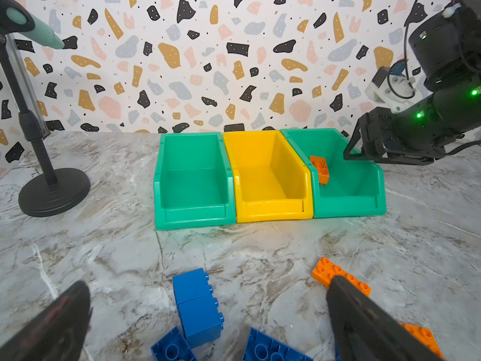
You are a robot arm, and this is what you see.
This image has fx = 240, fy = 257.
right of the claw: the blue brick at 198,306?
No.

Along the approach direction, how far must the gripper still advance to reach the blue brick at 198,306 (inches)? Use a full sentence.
The forward offset of the blue brick at 198,306 from the gripper's fingertips along the tool axis is 3.9 in.

